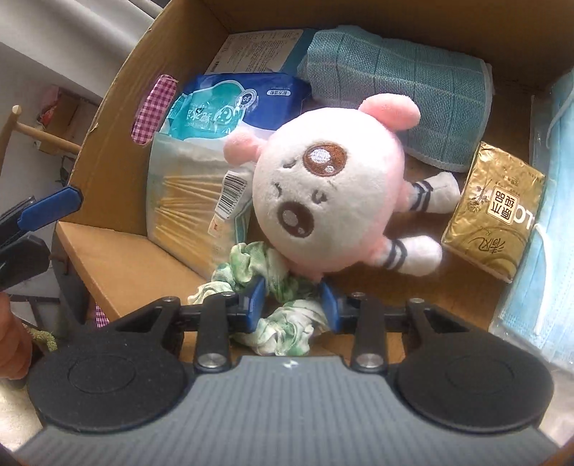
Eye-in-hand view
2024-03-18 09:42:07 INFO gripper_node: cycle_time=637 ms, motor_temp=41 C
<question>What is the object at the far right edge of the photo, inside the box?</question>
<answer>It is a light blue face mask with white ear loops.</answer>
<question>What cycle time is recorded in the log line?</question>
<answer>The recorded cycle time is 637 ms.</answer>
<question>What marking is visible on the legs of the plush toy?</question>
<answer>Dark stripes</answer>
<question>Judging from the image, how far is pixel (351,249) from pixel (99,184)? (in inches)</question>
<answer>Somewhere around 9.6 inches.</answer>
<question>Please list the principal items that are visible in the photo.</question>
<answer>The photo shows a plush toy, a pack of cotton swabs, a blue packet, a folded cloth, a gold packet, a face mask, a crumpled green and white item, a cardboard box and a black gripper.</answer>
